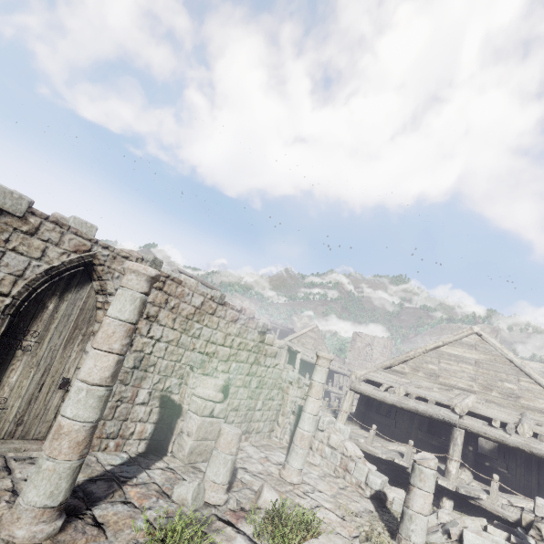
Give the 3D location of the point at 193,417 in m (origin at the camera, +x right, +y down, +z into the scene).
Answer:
(-2.18, 4.10, 8.10)

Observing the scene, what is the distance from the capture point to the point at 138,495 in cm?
563

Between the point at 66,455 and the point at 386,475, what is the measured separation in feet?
45.5

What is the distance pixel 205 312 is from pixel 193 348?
1125 mm

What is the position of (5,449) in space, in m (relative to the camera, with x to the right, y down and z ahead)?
(-5.15, 3.46, 5.64)

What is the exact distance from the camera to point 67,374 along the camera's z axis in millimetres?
6605

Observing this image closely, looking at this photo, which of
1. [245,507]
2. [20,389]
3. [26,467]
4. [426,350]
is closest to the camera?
[26,467]

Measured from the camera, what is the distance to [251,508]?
658 cm

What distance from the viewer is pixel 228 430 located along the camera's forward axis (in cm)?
664

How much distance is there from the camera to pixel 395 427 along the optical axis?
13775mm

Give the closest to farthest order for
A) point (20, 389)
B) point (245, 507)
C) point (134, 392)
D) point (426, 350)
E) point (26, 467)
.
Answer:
point (26, 467) < point (20, 389) < point (245, 507) < point (134, 392) < point (426, 350)

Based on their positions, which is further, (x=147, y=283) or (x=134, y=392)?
(x=134, y=392)

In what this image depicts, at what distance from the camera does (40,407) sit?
6255 mm

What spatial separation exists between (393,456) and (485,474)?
3777mm

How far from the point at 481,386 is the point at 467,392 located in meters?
0.66

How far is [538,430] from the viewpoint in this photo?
956 cm

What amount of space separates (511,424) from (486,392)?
2.74m

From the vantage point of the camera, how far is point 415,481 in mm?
6989

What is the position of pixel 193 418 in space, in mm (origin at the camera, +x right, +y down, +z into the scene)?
(-2175, 4120, 8083)

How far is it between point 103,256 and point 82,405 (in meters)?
3.68

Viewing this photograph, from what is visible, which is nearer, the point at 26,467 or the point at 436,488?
the point at 26,467

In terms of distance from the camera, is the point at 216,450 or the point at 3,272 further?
the point at 216,450

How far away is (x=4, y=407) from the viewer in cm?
583
